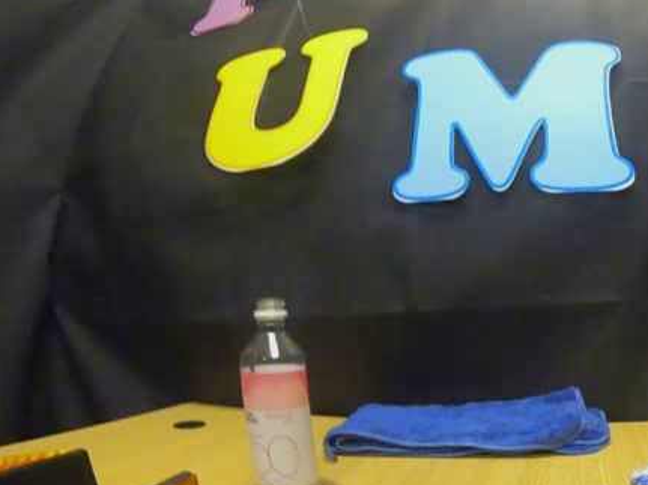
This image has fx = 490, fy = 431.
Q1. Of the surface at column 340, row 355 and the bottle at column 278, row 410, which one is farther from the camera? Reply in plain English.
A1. The surface at column 340, row 355 is the more distant one.

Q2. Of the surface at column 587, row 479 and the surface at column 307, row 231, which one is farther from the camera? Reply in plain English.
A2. The surface at column 307, row 231 is the more distant one.

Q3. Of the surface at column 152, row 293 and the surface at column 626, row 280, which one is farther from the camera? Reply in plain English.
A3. The surface at column 152, row 293 is the more distant one.

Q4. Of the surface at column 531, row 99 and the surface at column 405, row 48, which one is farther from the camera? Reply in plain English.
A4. The surface at column 405, row 48 is the more distant one.

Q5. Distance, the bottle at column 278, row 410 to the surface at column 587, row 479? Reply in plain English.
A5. I get 11.9 inches.

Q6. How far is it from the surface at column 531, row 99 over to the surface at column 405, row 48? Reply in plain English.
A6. About 10.2 inches.

